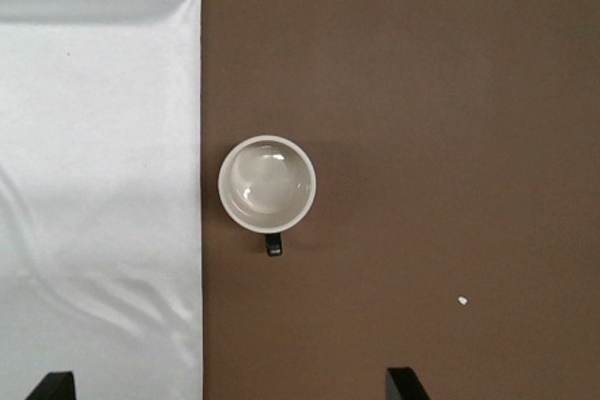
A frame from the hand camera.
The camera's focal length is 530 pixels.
how far from the mug near (267, 185) are the gripper tips right now Answer: 17.2 in
